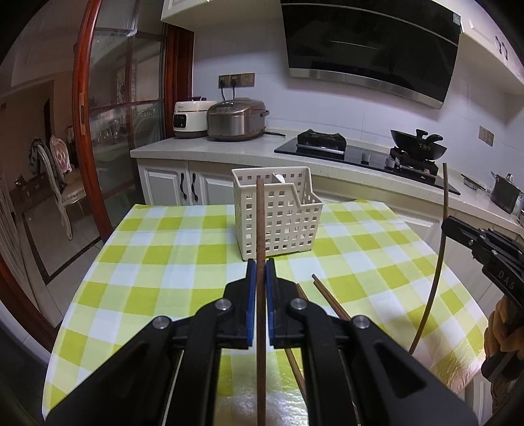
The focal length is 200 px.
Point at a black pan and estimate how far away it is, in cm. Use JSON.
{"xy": [421, 148], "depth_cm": 60.4}
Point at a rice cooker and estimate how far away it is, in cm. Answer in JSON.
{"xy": [190, 117], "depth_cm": 97.0}
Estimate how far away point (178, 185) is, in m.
0.890
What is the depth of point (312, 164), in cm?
62.1
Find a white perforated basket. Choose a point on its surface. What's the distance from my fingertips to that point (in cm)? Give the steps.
Where the fingertips would meet: pixel (260, 268), depth ≈ 13.1 cm
White perforated basket: pixel (293, 209), depth ≈ 32.7 cm
Ahead = object depth - fingertip depth = 32.7 - 13.1 = 19.6 cm
Right of the fingertips ≈ 5.3 cm
Down from the fingertips ≈ -4.6 cm
Straight-line distance = √(ahead² + right² + down²) = √(19.6² + 5.3² + (-4.6)²) = 20.8 cm
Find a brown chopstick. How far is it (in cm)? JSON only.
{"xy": [261, 199], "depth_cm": 16.6}
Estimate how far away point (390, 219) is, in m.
0.511
